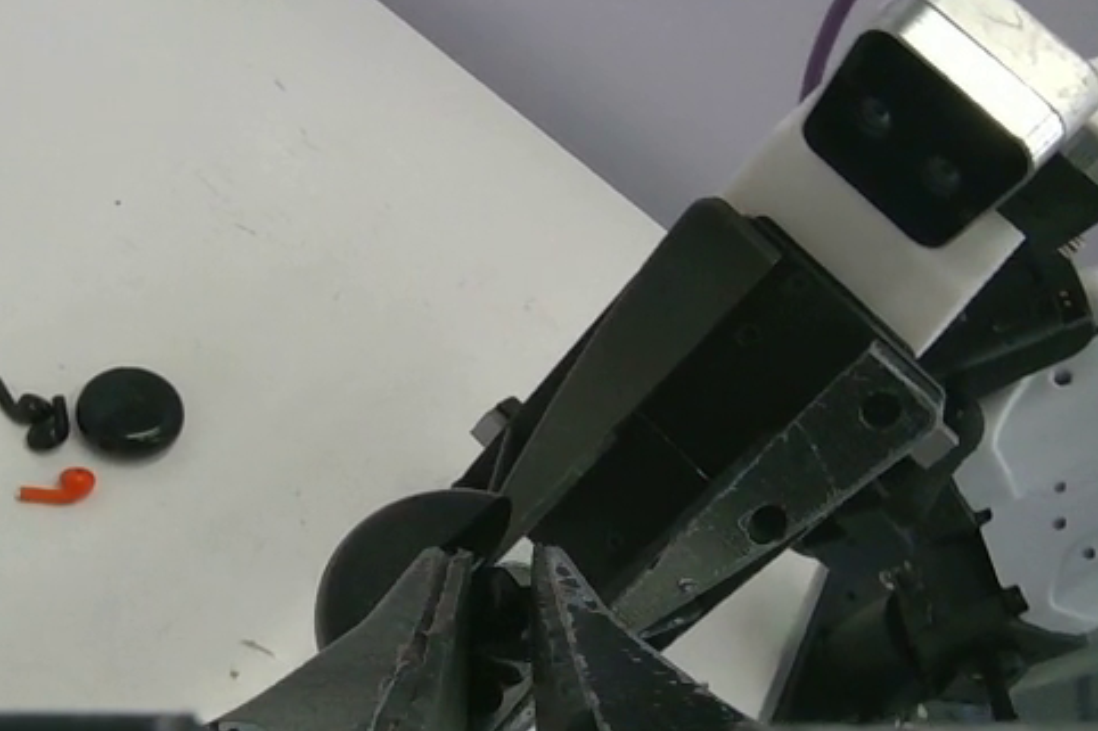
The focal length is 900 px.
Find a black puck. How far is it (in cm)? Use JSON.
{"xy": [126, 413], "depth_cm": 42.5}
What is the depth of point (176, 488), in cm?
43.4
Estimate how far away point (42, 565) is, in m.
0.389
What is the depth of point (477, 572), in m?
0.155
